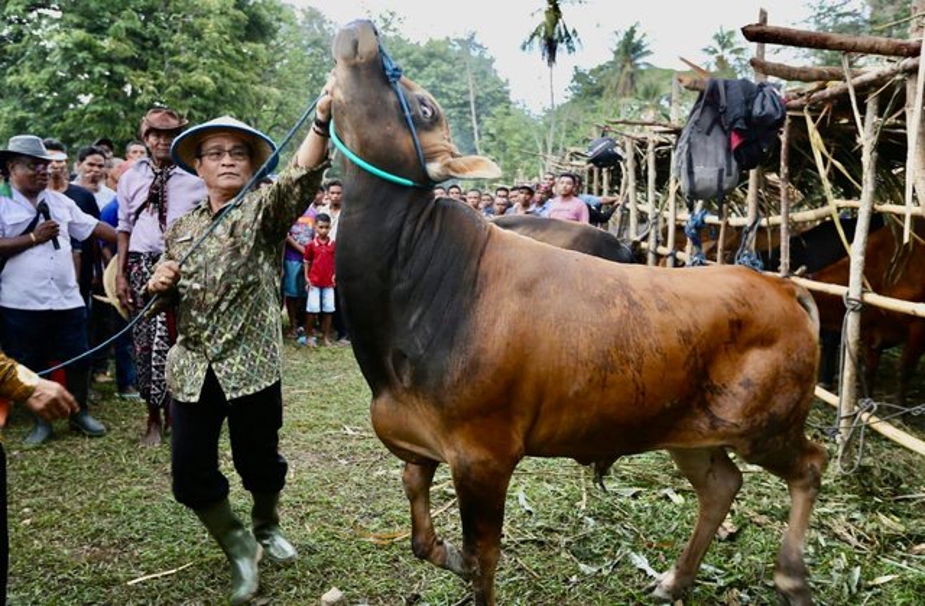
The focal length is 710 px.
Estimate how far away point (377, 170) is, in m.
2.35
